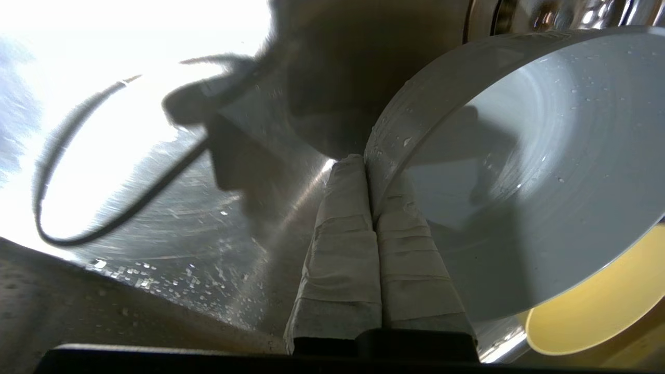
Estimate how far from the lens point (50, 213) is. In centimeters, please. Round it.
Approx. 16 cm.

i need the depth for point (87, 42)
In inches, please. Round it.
Approx. 6 in.

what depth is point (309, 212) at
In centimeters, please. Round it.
Approx. 21 cm.

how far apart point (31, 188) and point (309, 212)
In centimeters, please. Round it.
Approx. 14 cm.

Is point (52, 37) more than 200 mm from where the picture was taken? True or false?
False.

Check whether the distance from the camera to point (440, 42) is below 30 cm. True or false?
True.

